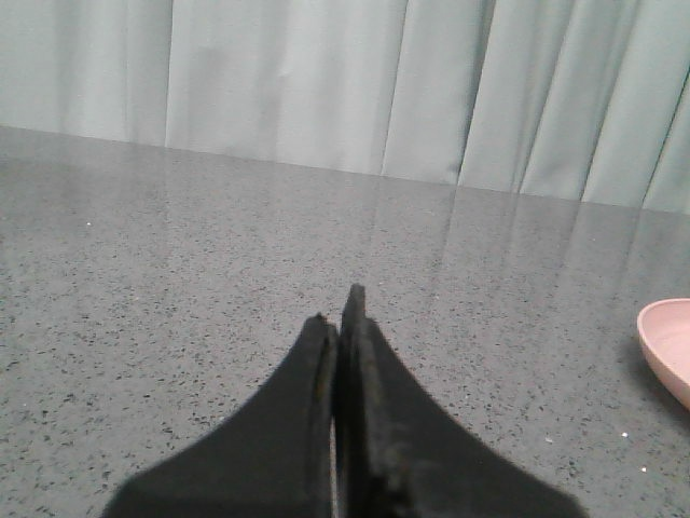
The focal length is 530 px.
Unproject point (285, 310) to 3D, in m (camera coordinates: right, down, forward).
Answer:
(-0.041, 0.051, 0.357)

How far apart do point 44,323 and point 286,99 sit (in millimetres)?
519

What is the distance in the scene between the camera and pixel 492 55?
0.726m

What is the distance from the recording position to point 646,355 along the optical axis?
0.316 m

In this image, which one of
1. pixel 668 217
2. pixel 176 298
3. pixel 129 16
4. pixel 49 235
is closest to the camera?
pixel 176 298

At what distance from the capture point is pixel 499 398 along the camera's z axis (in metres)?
0.293

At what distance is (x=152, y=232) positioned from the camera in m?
0.461

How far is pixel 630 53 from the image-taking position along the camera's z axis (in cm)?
74.2

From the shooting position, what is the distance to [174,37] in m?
0.725

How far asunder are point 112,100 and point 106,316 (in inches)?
20.82

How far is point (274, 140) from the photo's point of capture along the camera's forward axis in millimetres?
777

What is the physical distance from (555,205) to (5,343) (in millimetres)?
683

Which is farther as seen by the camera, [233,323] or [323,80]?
[323,80]

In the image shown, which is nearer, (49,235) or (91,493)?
(91,493)

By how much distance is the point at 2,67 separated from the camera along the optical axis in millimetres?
738

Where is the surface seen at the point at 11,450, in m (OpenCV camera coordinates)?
(-0.136, 0.088, 0.217)

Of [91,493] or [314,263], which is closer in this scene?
[91,493]

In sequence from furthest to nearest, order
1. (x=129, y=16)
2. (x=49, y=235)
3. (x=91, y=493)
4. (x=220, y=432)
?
1. (x=129, y=16)
2. (x=49, y=235)
3. (x=91, y=493)
4. (x=220, y=432)

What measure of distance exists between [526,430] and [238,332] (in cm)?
17.0

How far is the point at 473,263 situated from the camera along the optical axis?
489mm

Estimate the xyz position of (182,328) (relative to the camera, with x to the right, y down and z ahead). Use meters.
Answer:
(-0.098, 0.056, 0.319)

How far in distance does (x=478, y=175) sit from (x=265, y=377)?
23.01 inches

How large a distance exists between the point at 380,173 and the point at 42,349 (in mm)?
570
